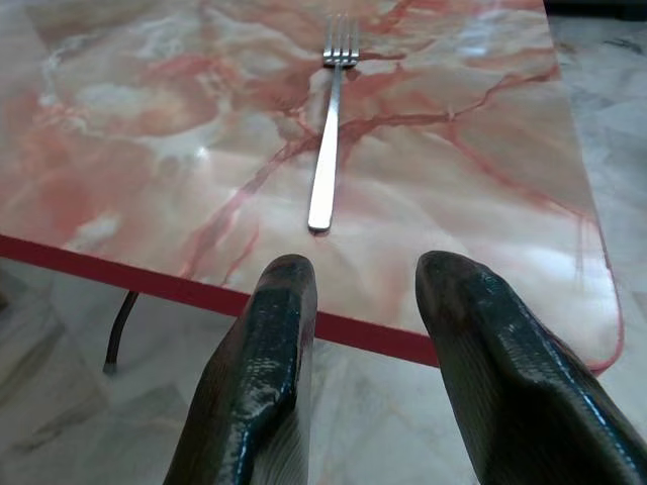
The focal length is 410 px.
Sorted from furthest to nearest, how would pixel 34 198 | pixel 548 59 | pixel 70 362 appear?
1. pixel 70 362
2. pixel 548 59
3. pixel 34 198

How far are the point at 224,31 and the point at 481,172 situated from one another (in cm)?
23.8

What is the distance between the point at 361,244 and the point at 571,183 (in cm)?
10.7

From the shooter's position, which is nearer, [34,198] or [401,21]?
[34,198]

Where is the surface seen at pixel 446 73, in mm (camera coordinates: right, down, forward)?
(80, -107, 262)

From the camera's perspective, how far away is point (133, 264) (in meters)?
0.16

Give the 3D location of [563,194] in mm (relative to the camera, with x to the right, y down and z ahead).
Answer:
(109, -20, 183)

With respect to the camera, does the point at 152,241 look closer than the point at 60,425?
Yes

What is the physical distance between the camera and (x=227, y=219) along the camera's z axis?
17.8 centimetres

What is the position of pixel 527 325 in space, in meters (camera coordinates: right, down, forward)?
(0.032, 0.014, 0.064)

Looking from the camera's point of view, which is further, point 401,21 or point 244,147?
point 401,21

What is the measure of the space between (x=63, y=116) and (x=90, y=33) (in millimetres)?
134

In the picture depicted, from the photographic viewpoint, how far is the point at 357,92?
0.25 m

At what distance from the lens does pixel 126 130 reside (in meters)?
0.23

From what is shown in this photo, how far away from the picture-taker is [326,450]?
0.79 m

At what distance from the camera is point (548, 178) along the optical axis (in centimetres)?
19.0

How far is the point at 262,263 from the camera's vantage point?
161 mm

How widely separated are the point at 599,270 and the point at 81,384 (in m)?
1.03

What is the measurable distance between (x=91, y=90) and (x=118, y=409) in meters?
0.81

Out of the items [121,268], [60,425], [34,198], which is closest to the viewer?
[121,268]

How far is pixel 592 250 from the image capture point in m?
0.16

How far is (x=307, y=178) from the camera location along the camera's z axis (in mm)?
195

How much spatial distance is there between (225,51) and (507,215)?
230 mm
